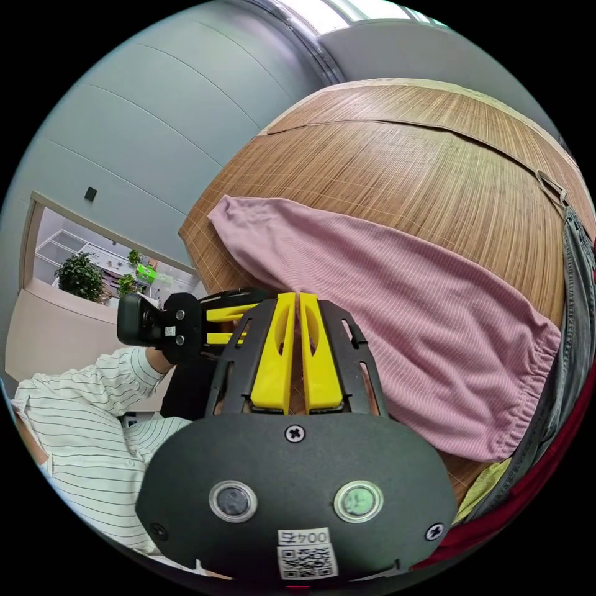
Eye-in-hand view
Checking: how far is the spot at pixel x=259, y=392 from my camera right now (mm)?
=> 66
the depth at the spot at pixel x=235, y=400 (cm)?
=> 6.1
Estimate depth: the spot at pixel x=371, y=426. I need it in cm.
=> 4.6
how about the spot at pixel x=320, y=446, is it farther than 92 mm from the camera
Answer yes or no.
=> No.
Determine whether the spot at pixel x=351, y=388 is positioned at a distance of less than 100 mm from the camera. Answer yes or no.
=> Yes.
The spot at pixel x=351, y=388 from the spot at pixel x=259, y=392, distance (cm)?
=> 3.9
